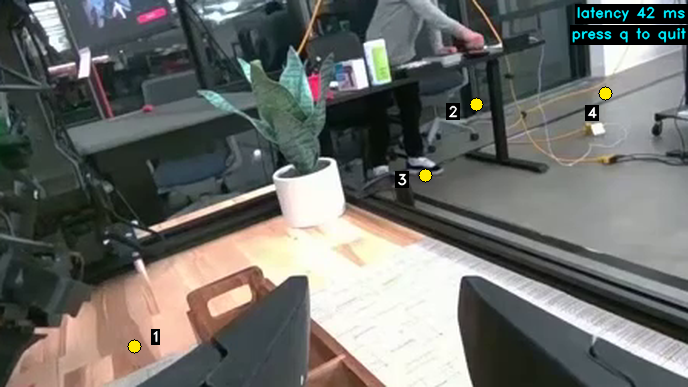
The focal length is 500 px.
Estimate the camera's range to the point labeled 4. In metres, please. Approx. 4.25 metres.
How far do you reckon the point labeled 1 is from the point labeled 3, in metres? Approx. 3.08 metres.
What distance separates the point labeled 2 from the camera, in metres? Approx. 4.39 metres.
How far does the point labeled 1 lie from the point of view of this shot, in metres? Approx. 0.50 metres.
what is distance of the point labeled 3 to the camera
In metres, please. Approx. 3.47 metres.
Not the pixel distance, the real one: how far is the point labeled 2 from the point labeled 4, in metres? Approx. 1.08 metres.
